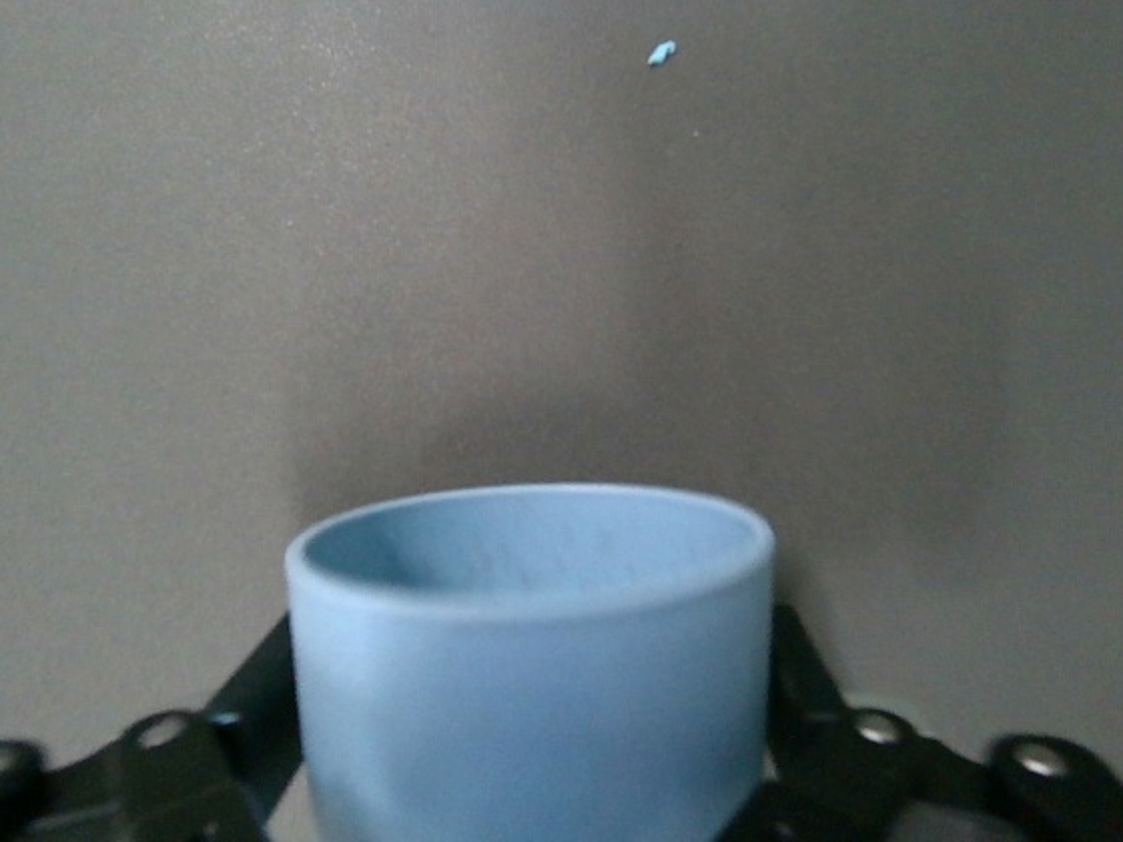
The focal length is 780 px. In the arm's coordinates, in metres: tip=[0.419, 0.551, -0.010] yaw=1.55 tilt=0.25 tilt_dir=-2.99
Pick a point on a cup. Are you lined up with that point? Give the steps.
Cup: pixel (534, 684)
Going straight down, the gripper lands at: (527, 646)
Offset right in the picture ≈ 0.008 m
Offset up in the picture ≈ 0.008 m (measured parallel to the ground, though from here the point appears below the landing spot)
Picture right, in the arm's axes = (cos(yaw), sin(yaw)) = (cos(1.55), sin(1.55)) = (0.021, 1.000)
Picture up, in the arm's axes = (-sin(yaw), cos(yaw)) = (-1.000, 0.021)
Move = offset right × picture right + offset up × picture up = 0.008 × (0.021, 1.000) + 0.008 × (-1.000, 0.021) = (-0.008, 0.008) m
Goal = tip + move = (0.419, 0.551) + (-0.008, 0.008) = (0.411, 0.559) m
Distance to move = √((-0.008)² + 0.008²) = 0.011 m
Lined up (within 0.02 m)? 0.011 < 0.02, so yes
